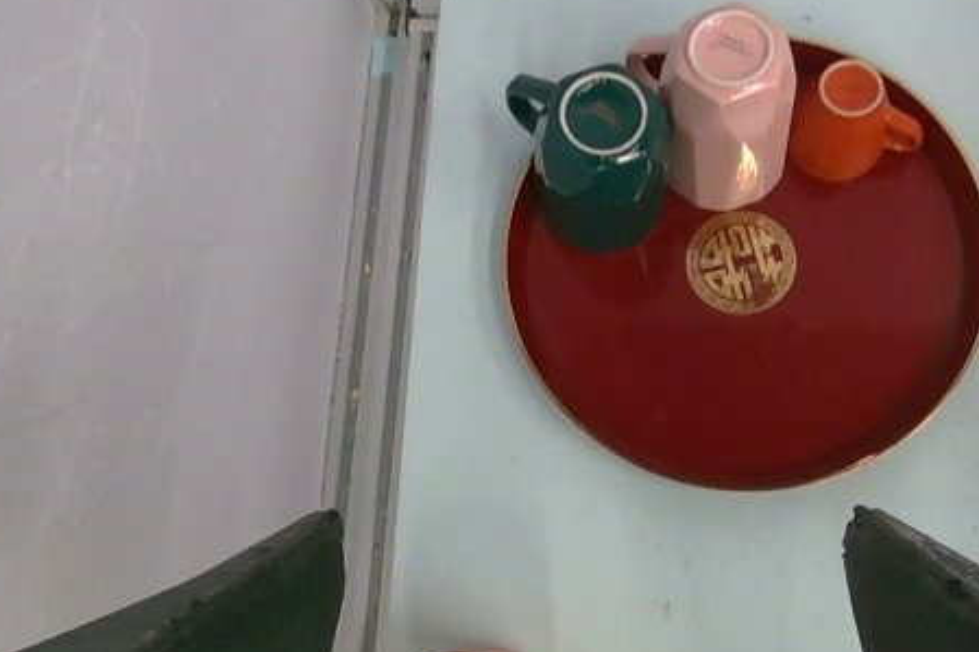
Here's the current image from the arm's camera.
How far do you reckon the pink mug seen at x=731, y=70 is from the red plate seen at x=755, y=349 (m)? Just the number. 0.167
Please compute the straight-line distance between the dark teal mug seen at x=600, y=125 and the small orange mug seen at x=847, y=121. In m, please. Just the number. 0.160
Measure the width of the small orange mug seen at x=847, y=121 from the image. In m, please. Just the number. 0.068
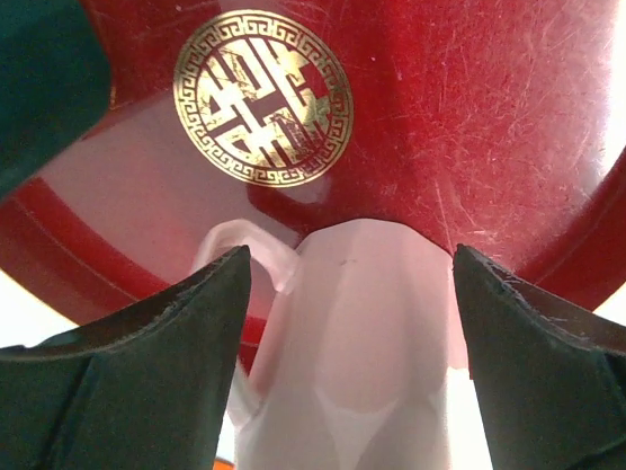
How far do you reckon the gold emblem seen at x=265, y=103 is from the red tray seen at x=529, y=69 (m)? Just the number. 0.096
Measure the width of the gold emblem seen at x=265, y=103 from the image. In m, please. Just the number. 0.070
